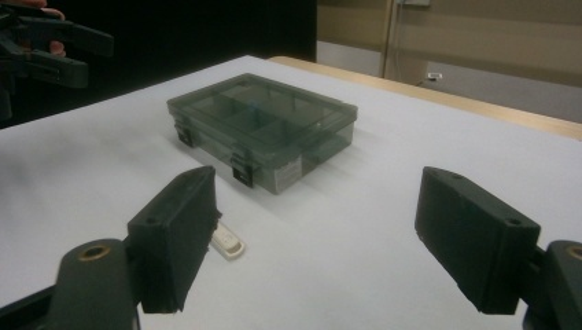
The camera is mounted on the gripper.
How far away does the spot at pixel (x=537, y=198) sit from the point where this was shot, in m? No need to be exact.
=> 0.26 m
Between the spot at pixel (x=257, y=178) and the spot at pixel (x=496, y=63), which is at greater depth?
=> the spot at pixel (x=496, y=63)
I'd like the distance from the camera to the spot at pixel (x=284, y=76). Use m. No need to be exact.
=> 0.56 m
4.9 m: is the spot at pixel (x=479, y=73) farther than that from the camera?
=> no
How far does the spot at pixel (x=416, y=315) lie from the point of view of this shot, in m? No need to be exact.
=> 0.19 m
